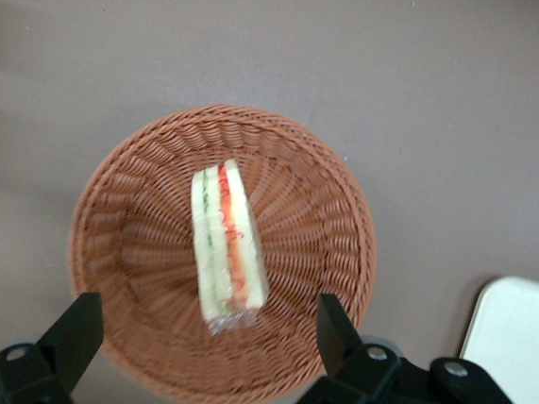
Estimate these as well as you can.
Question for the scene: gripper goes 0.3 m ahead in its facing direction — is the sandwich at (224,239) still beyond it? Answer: No.
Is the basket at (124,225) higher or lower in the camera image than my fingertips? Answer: The basket at (124,225) is higher in the camera image.
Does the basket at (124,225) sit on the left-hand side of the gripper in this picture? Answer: Yes.
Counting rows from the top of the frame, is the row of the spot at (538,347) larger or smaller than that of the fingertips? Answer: The row number is larger for the spot at (538,347).
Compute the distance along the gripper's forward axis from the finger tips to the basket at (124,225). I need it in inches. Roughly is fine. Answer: Roughly 9 in ahead of the tips.
